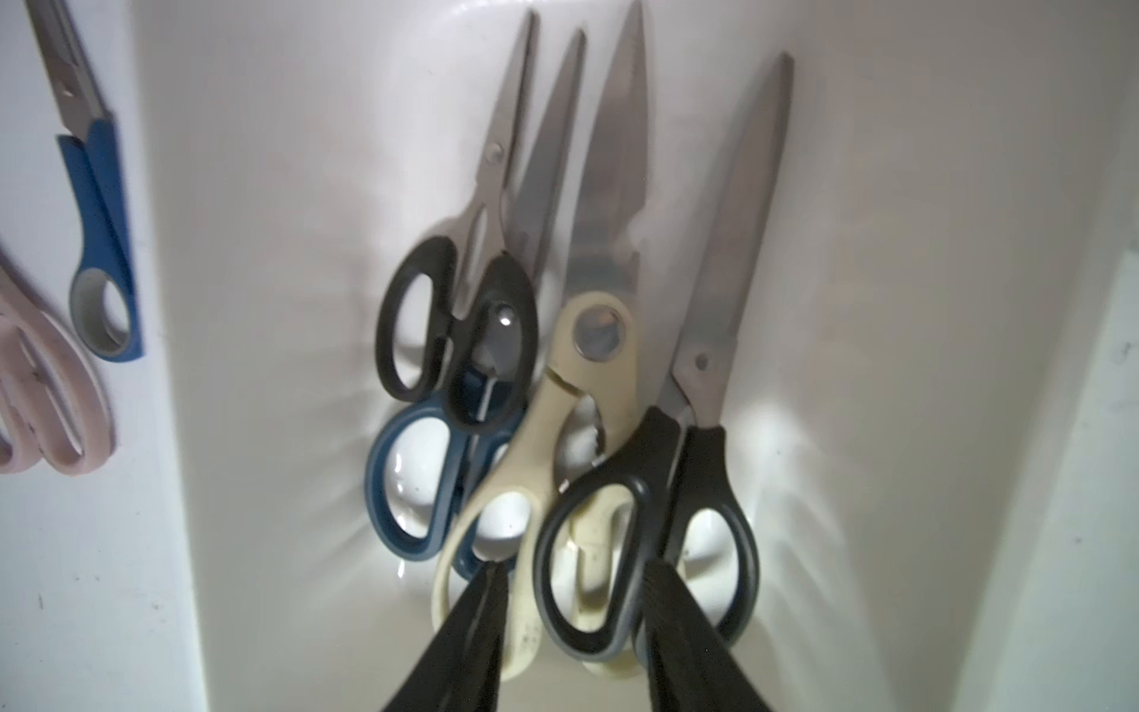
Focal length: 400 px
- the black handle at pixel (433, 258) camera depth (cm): 13
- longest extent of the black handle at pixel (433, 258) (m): 0.05
